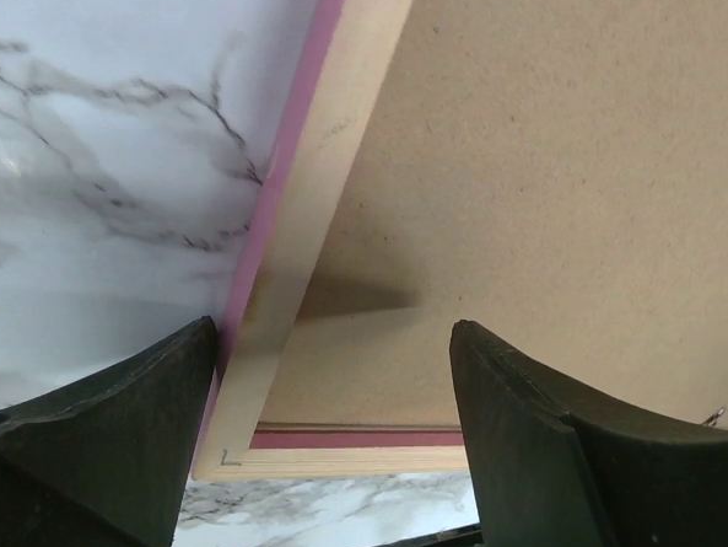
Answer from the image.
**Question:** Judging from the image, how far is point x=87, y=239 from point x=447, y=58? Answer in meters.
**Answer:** Around 0.108 metres.

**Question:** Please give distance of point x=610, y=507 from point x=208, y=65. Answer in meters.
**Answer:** The distance is about 0.119 metres.

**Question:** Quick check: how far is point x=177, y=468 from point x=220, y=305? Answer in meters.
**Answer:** Estimated: 0.052 metres.

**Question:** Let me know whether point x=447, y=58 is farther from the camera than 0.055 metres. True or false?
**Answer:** true

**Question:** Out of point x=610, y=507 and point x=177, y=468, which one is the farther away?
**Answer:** Point x=177, y=468, it's more distant.

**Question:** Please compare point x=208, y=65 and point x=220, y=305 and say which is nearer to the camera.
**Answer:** Point x=208, y=65 is nearer.

